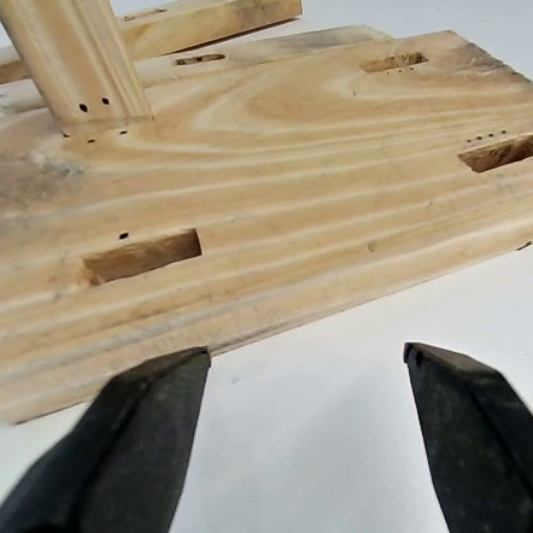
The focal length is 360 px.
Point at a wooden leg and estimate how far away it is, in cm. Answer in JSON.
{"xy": [65, 36], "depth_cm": 14.1}
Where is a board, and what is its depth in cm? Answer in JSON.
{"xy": [291, 191], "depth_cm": 14.6}
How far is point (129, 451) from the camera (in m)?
0.063
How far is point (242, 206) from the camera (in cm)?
14.0
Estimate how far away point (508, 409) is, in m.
0.064
